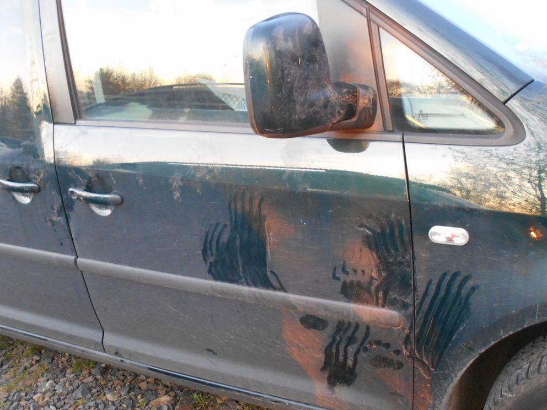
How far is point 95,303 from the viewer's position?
2.19m

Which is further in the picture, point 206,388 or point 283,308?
point 206,388

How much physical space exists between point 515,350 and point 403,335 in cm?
31

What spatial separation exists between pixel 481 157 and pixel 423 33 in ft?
1.10

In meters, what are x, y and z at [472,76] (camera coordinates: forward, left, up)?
(1.45, -0.47, 0.30)

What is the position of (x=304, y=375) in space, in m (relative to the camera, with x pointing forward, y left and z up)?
(1.86, -0.10, -0.54)

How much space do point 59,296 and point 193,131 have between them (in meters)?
0.94

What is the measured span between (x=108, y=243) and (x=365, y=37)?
3.49 feet

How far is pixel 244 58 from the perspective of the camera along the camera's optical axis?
1387mm

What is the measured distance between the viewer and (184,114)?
1842 millimetres

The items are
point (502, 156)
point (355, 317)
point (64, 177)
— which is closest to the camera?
point (502, 156)

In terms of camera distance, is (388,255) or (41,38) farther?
(41,38)

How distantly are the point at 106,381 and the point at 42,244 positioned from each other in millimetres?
852

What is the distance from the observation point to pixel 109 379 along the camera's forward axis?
107 inches

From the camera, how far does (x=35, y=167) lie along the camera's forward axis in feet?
6.79

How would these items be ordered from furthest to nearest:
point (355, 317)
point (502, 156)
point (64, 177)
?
point (64, 177) → point (355, 317) → point (502, 156)

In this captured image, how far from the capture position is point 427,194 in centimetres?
147

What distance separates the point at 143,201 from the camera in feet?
6.15

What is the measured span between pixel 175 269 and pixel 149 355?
0.43 m

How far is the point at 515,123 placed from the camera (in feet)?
4.60

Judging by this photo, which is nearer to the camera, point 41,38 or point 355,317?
point 355,317

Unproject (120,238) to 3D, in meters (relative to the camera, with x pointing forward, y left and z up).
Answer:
(1.98, 0.50, -0.11)

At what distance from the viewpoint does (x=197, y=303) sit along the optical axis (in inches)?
76.8
